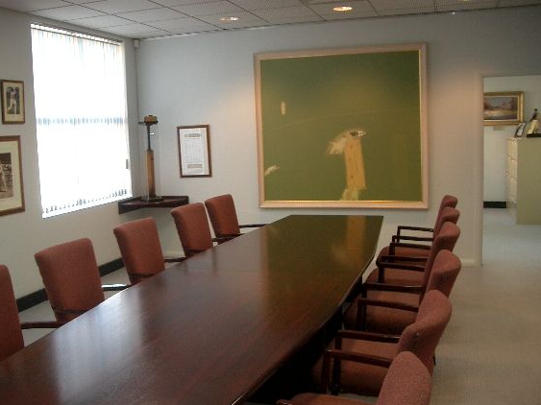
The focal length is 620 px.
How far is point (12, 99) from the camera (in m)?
5.39
